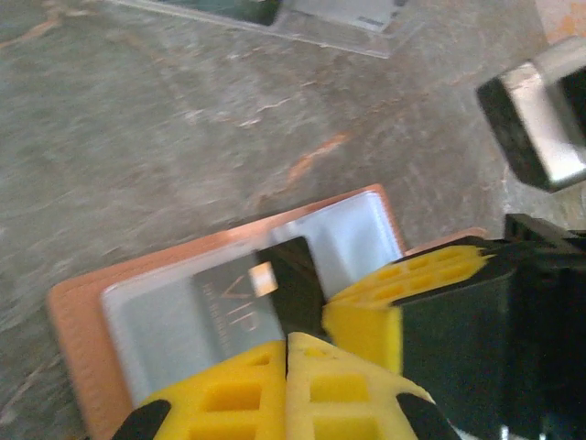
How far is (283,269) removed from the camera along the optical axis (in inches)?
5.48

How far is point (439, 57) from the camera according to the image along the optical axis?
29.1cm

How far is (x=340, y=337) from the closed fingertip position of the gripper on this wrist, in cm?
5.0

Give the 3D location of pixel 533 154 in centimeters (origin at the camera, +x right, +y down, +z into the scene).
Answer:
(7.1, -1.9, 10.3)

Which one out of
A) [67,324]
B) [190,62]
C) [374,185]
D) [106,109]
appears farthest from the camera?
[374,185]

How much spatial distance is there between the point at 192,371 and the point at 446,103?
26.6 cm

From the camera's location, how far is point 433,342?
113mm

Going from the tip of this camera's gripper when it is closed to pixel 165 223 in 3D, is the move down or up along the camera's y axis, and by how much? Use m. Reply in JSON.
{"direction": "up", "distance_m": 0.034}

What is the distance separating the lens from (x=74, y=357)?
0.100 metres

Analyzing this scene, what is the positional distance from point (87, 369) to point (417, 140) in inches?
8.77

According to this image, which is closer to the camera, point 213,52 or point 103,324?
point 103,324

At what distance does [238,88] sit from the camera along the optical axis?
158 millimetres

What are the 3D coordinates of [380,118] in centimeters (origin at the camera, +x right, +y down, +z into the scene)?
(5.6, -6.2, 22.0)

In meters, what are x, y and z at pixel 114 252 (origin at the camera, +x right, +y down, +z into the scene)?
(-0.055, 0.010, 0.113)

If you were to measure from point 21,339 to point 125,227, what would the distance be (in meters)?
0.041

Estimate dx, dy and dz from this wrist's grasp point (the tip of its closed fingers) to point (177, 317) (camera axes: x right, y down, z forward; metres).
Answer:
(-0.037, -0.004, 0.022)

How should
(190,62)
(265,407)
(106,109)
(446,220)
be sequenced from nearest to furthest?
(265,407) → (106,109) → (190,62) → (446,220)

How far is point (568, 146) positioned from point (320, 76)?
4.94 inches

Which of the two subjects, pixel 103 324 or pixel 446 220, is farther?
pixel 446 220

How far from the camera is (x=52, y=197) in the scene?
4.17 inches

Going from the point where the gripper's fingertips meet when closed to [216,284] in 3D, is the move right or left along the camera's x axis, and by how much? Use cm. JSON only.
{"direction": "left", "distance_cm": 2.6}

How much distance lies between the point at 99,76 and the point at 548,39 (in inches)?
26.55

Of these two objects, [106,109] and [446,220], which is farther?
[446,220]

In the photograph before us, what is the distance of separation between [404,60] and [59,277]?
0.812ft

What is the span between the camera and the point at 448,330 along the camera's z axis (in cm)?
11.1

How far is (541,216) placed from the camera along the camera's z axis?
1.165 feet

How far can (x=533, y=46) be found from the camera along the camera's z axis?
48.0cm
